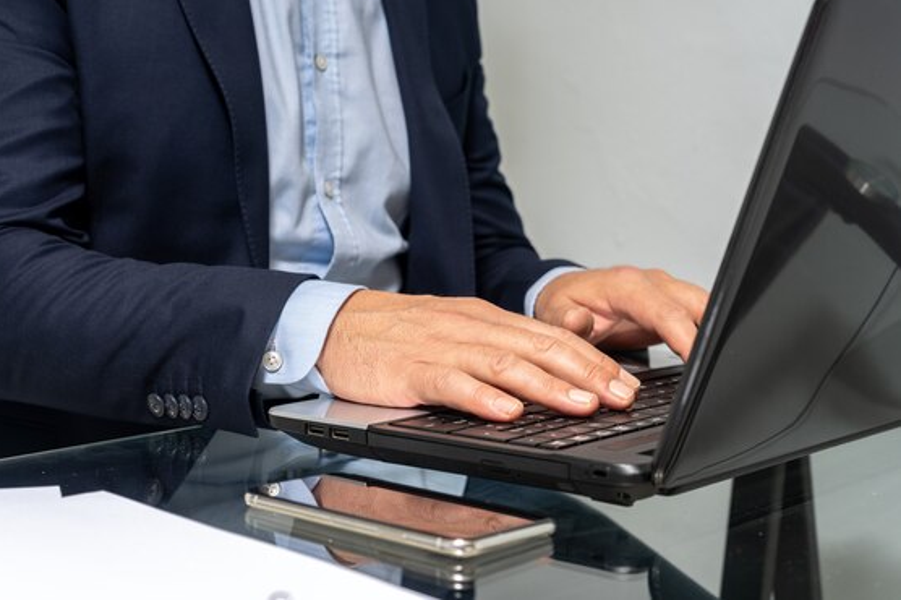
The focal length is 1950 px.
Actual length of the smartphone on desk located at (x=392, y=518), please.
13.3 cm.
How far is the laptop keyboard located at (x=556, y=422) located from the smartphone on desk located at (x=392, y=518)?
12.9 cm.
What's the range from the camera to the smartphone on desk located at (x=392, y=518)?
85.1 cm.
